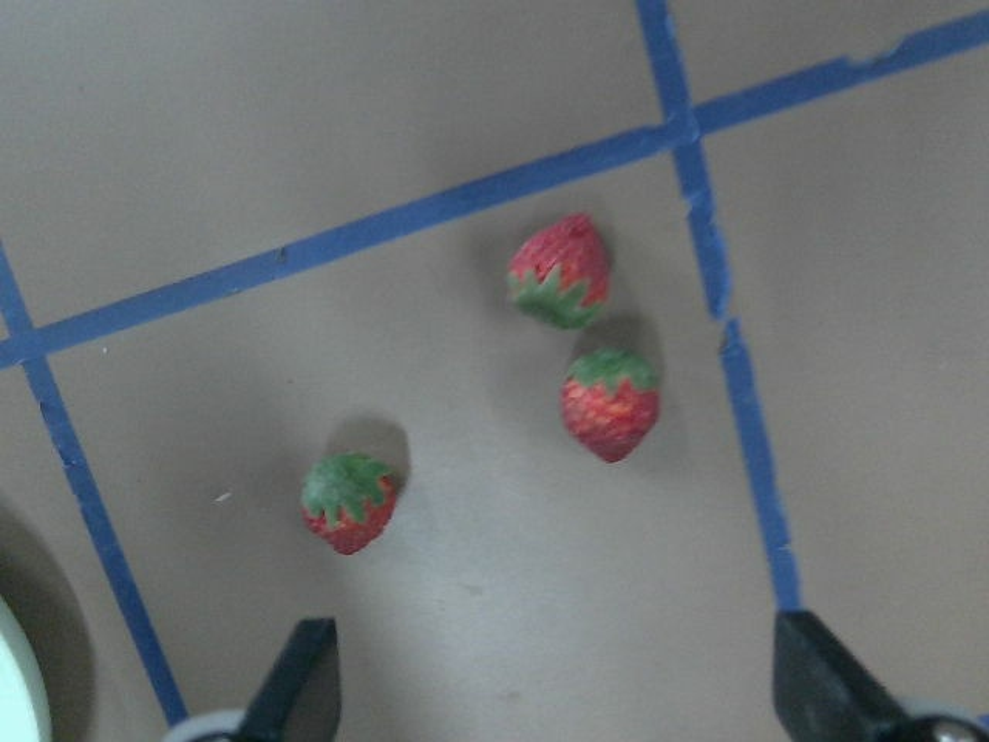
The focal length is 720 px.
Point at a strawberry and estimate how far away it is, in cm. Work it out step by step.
Pixel: (609, 394)
Edges: (577, 440), (641, 358)
Size in pixels = sqrt((641 - 577)^2 + (440 - 358)^2) = 104 px
Real size: about 3.2 cm
Depth = focal length * real size / size in pixels = 720 * 3.2 / 104 = 22.2 cm
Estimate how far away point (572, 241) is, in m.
0.213
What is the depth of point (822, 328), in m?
0.237
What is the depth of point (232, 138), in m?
0.237
